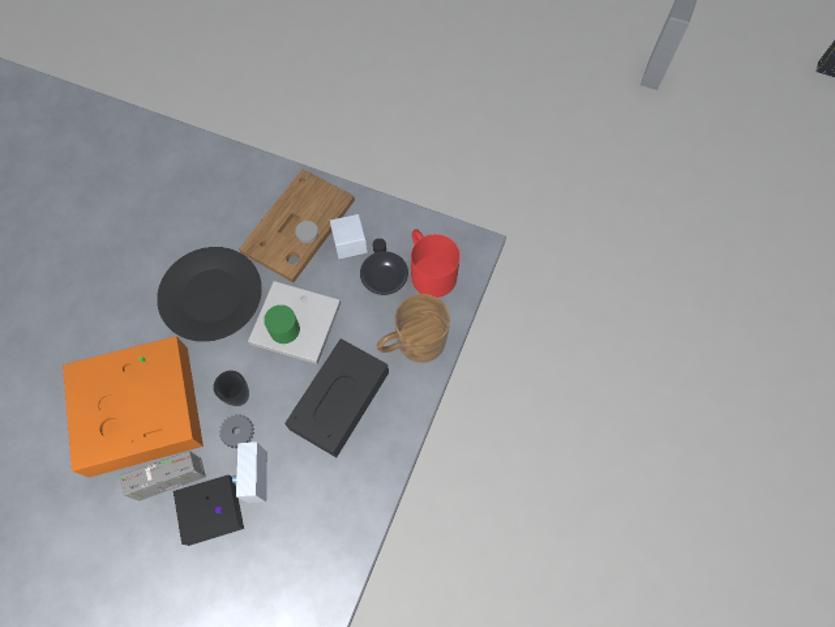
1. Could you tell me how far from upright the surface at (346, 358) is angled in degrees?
90°.
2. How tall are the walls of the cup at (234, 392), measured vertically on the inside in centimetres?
5.3 centimeters.
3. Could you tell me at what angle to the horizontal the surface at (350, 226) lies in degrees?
0°.
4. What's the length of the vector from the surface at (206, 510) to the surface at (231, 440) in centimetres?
10.9 centimeters.
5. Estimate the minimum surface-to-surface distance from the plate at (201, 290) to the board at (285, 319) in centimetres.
0.7 centimeters.
